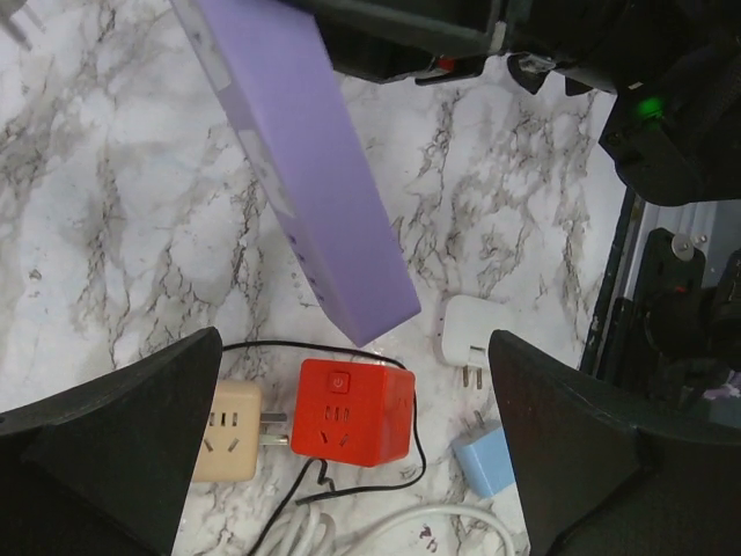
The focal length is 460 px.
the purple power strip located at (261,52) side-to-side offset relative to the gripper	left 2.8 centimeters
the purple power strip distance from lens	13.7 centimeters
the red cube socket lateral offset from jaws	left 0.6 centimeters
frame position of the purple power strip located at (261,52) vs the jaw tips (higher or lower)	higher
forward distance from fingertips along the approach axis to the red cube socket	3.7 centimeters
